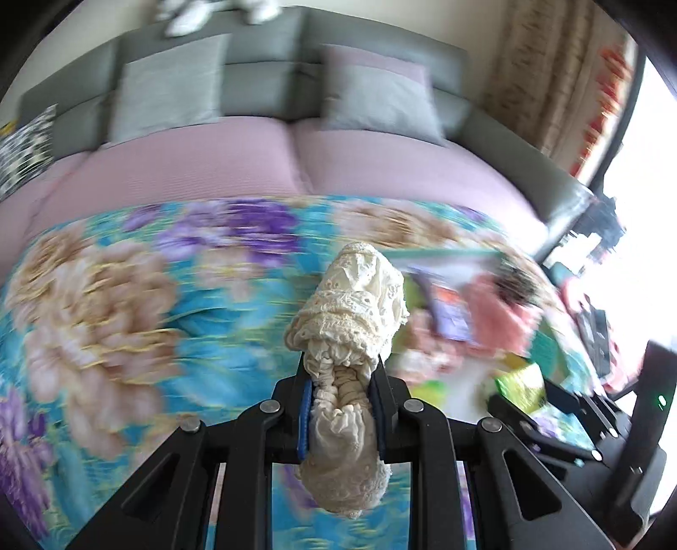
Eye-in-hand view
Depth-wise, which is further back, the point at x=294, y=109 or the point at x=527, y=324?
=> Probably the point at x=294, y=109.
Guess how far the point at x=540, y=299 is from the lens.
=> 33.3 centimetres, roughly.
Can you estimate how far the point at x=527, y=324 is from the point at x=275, y=82?
=> Estimated: 98.2 centimetres.
Range to the point at x=480, y=362?
=> The depth is 26.1 centimetres.
Any idea how far the point at x=480, y=362 is from the point at x=270, y=255?
=> I get 28.2 centimetres.
